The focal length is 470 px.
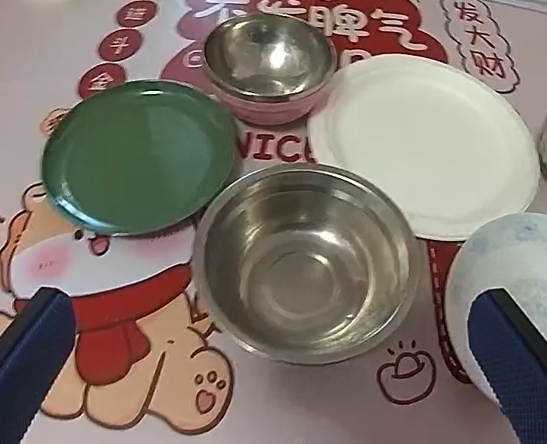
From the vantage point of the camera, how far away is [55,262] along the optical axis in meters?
0.354

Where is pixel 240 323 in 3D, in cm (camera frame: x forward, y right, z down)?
(30.8, -2.2, 6.8)

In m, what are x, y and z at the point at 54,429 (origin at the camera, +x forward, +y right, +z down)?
(0.283, -0.151, 0.151)

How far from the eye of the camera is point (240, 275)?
0.350 metres

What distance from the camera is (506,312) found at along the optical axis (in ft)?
0.321

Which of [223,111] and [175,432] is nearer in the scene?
[175,432]

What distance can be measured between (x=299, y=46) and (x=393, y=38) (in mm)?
166

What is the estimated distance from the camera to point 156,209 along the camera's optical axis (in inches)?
14.93

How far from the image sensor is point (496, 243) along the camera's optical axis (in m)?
0.355

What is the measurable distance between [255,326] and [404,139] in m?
0.231

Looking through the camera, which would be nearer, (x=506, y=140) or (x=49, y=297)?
(x=49, y=297)

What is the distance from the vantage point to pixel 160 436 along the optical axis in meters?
0.289

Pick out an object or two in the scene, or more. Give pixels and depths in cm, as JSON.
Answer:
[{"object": "pink bowl", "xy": [270, 70], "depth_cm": 42.8}, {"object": "large white plate", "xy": [421, 156], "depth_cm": 42.2}, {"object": "big steel bowl", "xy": [307, 260], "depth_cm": 36.4}, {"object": "green plate", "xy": [140, 156], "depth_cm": 40.5}]

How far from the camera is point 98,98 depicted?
1.398ft

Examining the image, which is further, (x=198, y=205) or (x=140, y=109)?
(x=140, y=109)

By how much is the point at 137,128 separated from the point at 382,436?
1.094 ft

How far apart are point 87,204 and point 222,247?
0.432 feet

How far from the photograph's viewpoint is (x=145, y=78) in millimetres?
472
